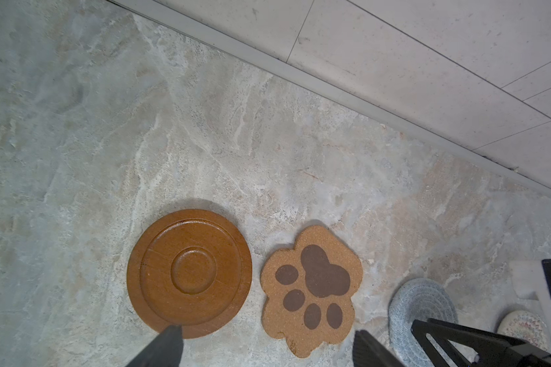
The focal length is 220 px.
tcp to the patterned round coaster at x=520, y=328 along the approach axis, how far
No need to be exact.
Approximately 15cm.
In the direction the fingers point, how far is the brown disc at x=189, y=273 ahead of the jaws? No need to be exact.
Approximately 10cm.
Where does the brown disc at x=189, y=273 sit laterally compared with the fingertips? No need to be exact.
Left: 8cm.
Does the patterned round coaster at x=520, y=328 sit on the left-hand side of the gripper in this picture? (Y/N)
N.
